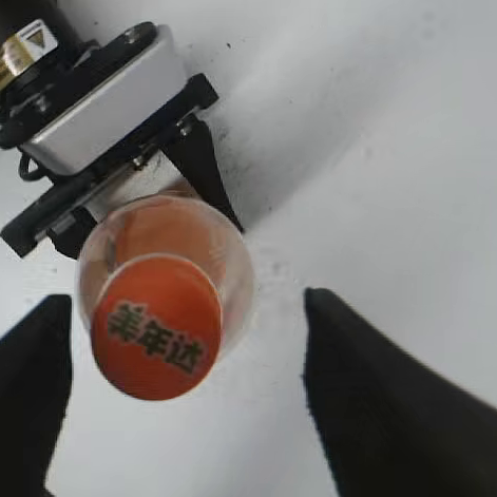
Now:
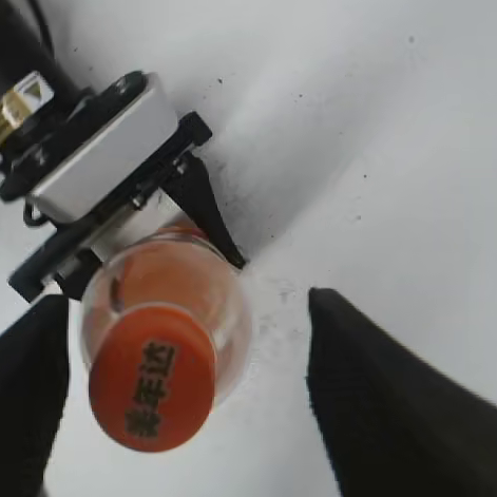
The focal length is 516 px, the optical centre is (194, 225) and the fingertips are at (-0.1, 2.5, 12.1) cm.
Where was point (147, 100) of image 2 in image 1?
[155, 53]
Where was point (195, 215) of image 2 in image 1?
[195, 181]
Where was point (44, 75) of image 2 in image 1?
[48, 24]
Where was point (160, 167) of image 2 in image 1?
[163, 127]
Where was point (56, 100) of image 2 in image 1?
[59, 50]
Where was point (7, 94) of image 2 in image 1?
[10, 40]
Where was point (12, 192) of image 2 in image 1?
[10, 139]
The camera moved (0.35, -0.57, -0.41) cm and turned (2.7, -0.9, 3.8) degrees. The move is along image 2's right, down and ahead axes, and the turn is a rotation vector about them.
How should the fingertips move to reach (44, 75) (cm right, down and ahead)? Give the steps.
In image 1: (48, 24)
Lens distortion: small, but the parallax is too slight for a reliable depth
Depth ≈ 26.4 cm
Right of the camera = (x − centre x) × depth / focal length = (44 − 194) × 26.4 / 516 = -7.7 cm
Down from the camera = (y − centre y) × depth / focal length = (75 − 225) × 26.4 / 516 = -7.7 cm
Offset = (right, down, depth) − fingertips = (-7.7, -7.7, 26.4) − (-0.1, 2.5, 12.1) = (-7.6, -10.2, 14.3) cm
Between the fingers? no
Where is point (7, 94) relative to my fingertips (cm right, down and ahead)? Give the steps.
In image 1: (10, 40)
Lens distortion: small, but the parallax is too slight for a reliable depth
Depth ≈ 25.7 cm
Right of the camera = (x − centre x) × depth / focal length = (7 − 194) × 25.7 / 516 = -9.3 cm
Down from the camera = (y − centre y) × depth / focal length = (94 − 225) × 25.7 / 516 = -6.5 cm
Offset = (right, down, depth) − fingertips = (-9.3, -6.5, 25.7) − (-0.1, 2.5, 12.1) = (-9.2, -9.0, 13.6) cm
Between the fingers? no
